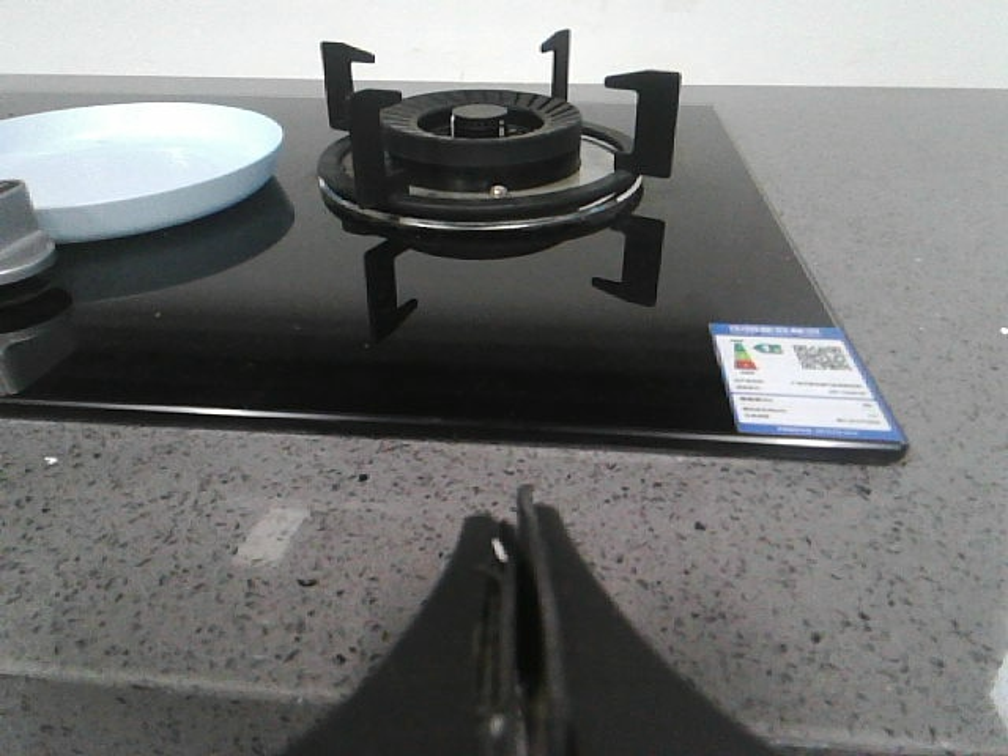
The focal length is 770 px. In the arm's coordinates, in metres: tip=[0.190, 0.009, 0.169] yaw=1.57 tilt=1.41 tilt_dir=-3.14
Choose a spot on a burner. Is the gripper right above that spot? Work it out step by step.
Burner: pixel (460, 161)
Spot straight below the gripper: below the picture
Gap right in the picture ≈ -0.024 m
Gap up in the picture ≈ 0.288 m
Picture right, in the arm's axes = (cos(yaw), sin(yaw)) = (cos(1.57), sin(1.57)) = (0.001, 1.000)
Picture up, in the arm's axes = (-sin(yaw), cos(yaw)) = (-1.000, 0.001)
Move = gap right × picture right + gap up × picture up = -0.024 × (0.001, 1.000) + 0.288 × (-1.000, 0.001) = (-0.288, -0.024) m
New position = tip + move = (0.190, 0.009) + (-0.288, -0.024) = (-0.098, -0.015) m
Distance to move = √((-0.288)² + (-0.024)²) = 0.289 m
Lined up (within 0.02 m)? 0.289 ≥ 0.02, so no
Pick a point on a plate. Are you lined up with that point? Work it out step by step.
Plate: pixel (123, 169)
Spot straight below the gripper: below the picture
Gap right in the picture ≈ -0.212 m
Gap up in the picture ≈ 0.336 m
Picture right, in the arm's axes = (cos(yaw), sin(yaw)) = (cos(1.57), sin(1.57)) = (0.001, 1.000)
Picture up, in the arm's axes = (-sin(yaw), cos(yaw)) = (-1.000, 0.001)
Move = gap right × picture right + gap up × picture up = -0.212 × (0.001, 1.000) + 0.336 × (-1.000, 0.001) = (-0.336, -0.212) m
New position = tip + move = (0.190, 0.009) + (-0.336, -0.212) = (-0.146, -0.203) m
Distance to move = √((-0.336)² + (-0.212)²) = 0.397 m
Lined up (within 0.02 m)? 0.397 ≥ 0.02, so no
